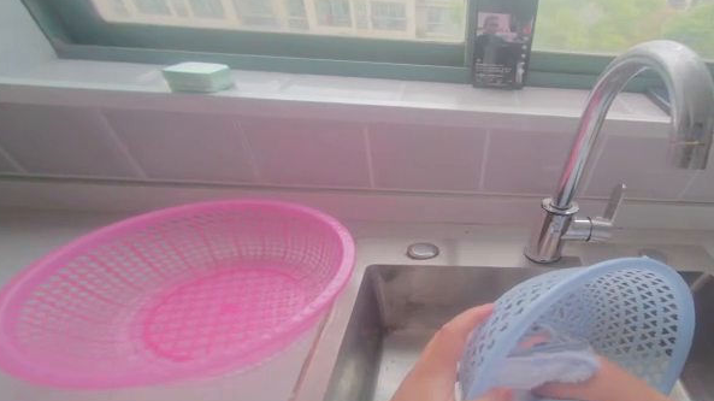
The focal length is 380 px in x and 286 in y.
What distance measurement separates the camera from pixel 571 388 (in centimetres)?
22.6

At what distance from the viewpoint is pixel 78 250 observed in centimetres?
46.2

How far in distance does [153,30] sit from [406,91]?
37.3 cm

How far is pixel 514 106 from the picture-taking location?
0.46 metres

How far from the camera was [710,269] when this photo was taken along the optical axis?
1.265ft

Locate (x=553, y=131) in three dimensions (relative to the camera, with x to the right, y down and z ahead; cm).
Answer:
(24.4, -11.9, 44.4)

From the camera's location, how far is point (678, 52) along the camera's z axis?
0.19 m

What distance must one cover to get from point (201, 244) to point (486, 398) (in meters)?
0.41

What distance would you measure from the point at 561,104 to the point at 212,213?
0.46 meters

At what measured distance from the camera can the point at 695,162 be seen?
176 millimetres

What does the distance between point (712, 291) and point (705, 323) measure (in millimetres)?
62

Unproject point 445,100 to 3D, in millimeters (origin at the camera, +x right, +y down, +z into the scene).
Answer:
(111, -167, 479)

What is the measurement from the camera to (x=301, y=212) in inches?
18.64

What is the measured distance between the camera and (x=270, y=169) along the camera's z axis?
1.907ft

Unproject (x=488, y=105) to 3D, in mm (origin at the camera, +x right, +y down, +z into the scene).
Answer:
(161, -158, 461)

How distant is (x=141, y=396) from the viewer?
376mm
